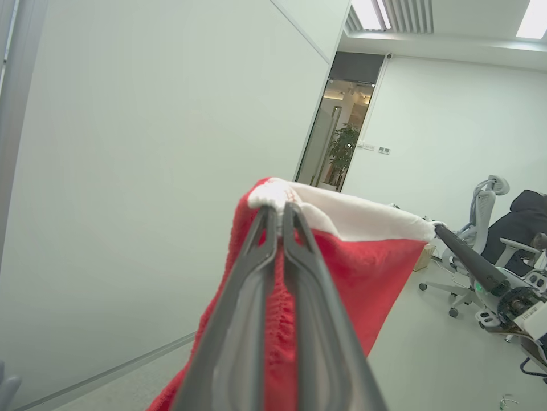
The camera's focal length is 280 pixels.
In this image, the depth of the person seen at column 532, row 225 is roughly 2.02 m.
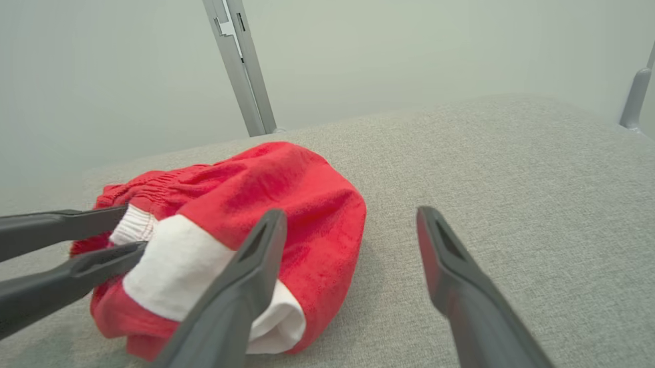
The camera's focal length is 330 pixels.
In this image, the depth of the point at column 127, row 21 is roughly 0.67 m.
